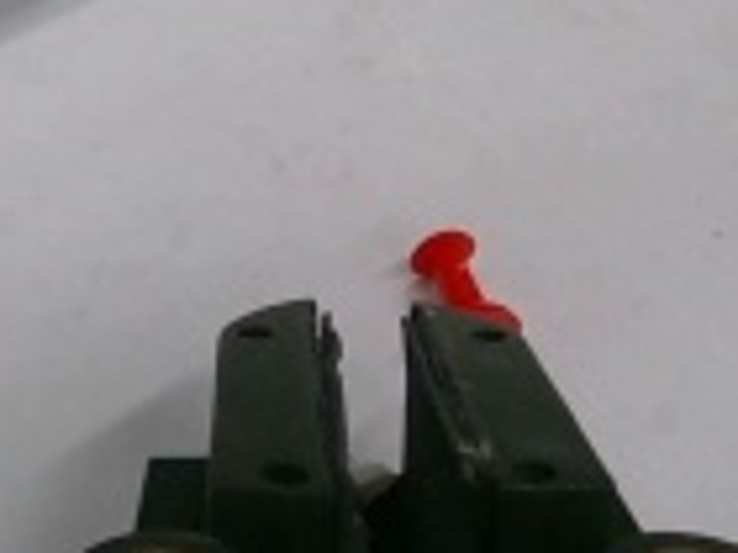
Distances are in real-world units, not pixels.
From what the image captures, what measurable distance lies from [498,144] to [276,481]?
0.079m

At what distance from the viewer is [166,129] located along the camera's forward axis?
5.31 inches

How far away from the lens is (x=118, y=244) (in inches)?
4.87

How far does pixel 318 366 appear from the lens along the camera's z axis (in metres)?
0.090

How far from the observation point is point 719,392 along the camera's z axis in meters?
0.131

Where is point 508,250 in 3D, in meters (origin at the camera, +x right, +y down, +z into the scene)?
(0.016, -0.003, 0.135)

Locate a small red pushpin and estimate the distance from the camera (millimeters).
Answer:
(455, 265), 127 millimeters

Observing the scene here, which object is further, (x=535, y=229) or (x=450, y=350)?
(x=535, y=229)

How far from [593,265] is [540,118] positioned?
2.3cm

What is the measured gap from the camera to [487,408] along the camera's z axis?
8.4 cm

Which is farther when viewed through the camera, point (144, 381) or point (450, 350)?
point (144, 381)

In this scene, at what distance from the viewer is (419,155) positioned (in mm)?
141

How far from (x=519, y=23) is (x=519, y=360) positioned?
0.261 ft

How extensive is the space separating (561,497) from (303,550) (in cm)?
1.7

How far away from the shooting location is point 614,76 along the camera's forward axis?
6.20 inches

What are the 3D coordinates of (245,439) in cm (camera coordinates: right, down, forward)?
(-0.9, 1.1, 7.8)

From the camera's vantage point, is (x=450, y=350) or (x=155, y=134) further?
(x=155, y=134)

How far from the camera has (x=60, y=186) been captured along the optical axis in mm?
126
